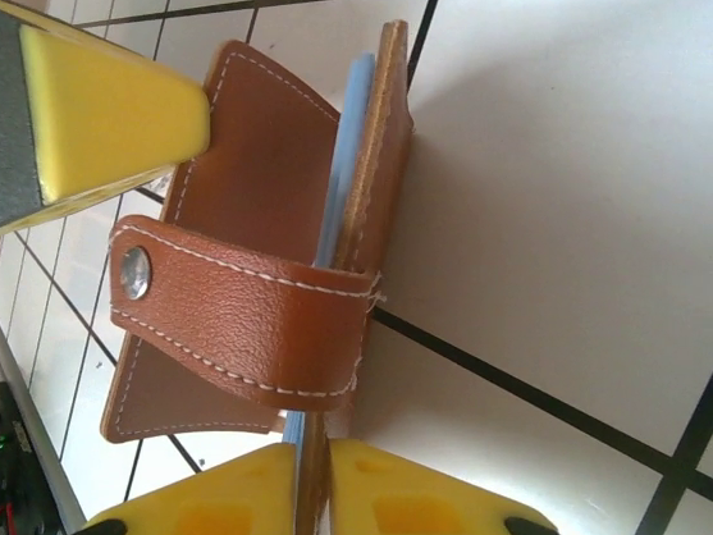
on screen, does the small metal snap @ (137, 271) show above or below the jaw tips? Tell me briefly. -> In the image, the small metal snap @ (137, 271) is above the jaw tips.
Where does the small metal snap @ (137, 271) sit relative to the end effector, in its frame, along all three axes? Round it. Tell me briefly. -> 3 cm to the left, 3 cm up and 1 cm forward from the fingertips.
